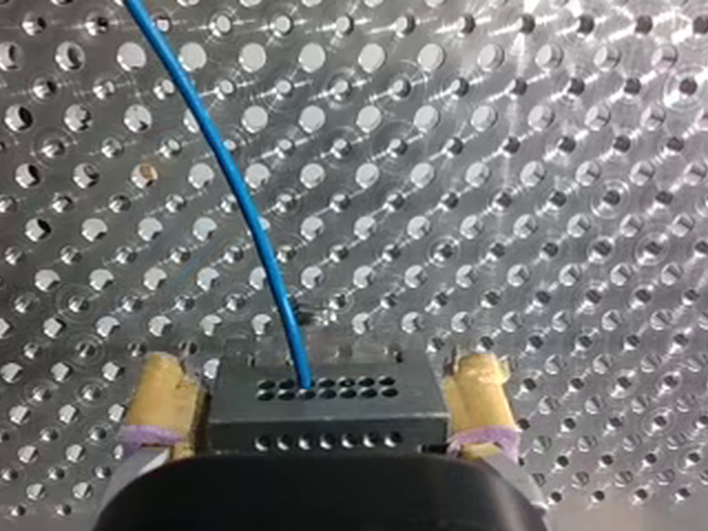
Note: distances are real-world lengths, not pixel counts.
From point x=423, y=25 to point x=16, y=485 it is 24 centimetres.
From point x=456, y=231 to point x=100, y=182 it is 13 centimetres.
From point x=436, y=120 to point x=275, y=98 it is 6 centimetres.
